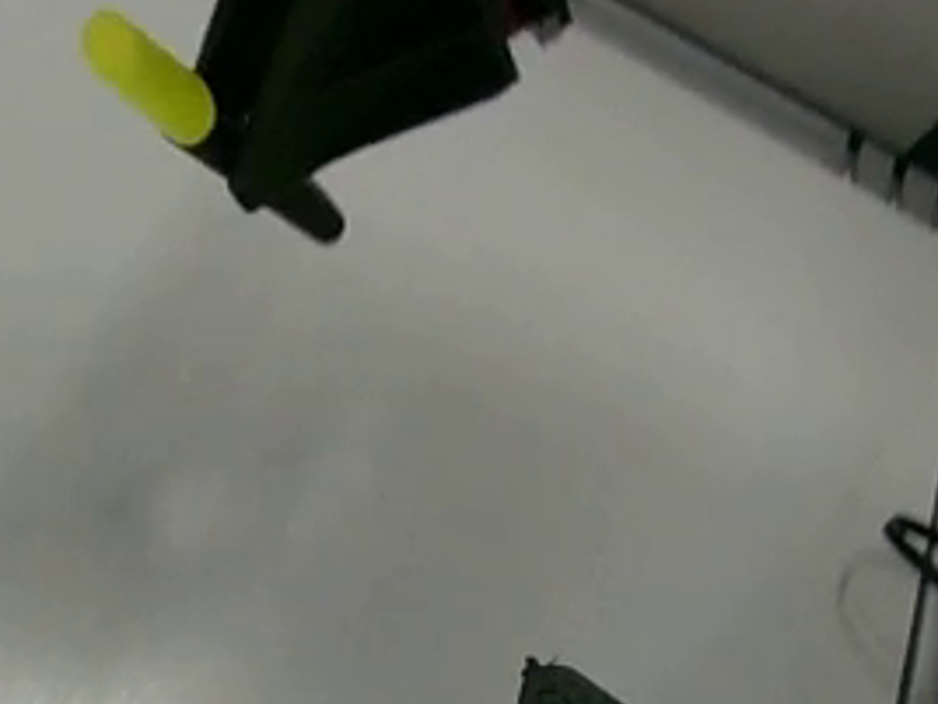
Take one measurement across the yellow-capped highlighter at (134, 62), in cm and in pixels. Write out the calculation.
Actual size ≈ 3.9 cm
Edge pixels: (91, 22), (209, 132)
Apparent size = sqrt((209 - 91)^2 + (132 - 22)^2) = 161 px
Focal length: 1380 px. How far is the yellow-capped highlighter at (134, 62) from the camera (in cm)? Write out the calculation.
Depth = focal length * actual size / apparent size = 1380 * 3.9 / 161 = 33.4 cm
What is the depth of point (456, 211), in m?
0.631
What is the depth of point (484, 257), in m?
0.624
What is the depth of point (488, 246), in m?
0.626
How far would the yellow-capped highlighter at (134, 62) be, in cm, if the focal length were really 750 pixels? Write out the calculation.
Depth = focal length * actual size / apparent size = 750 * 3.9 / 161 = 18.2 cm
